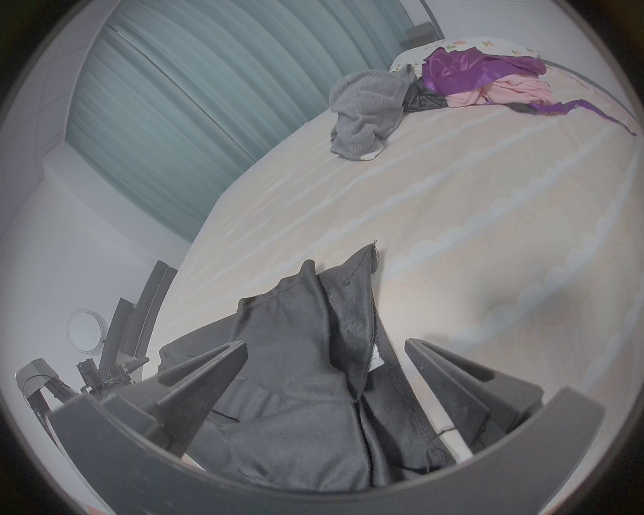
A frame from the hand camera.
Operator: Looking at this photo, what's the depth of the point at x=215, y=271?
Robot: 39.6 centimeters
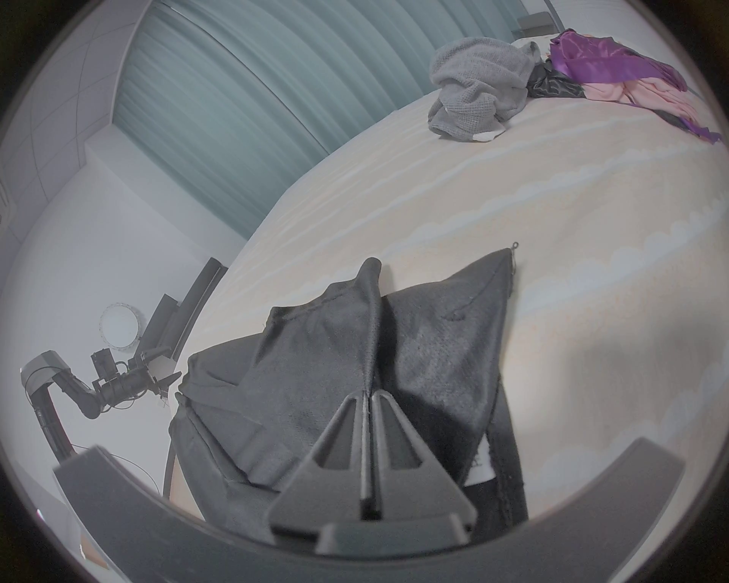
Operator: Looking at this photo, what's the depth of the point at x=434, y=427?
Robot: 7.1 centimeters
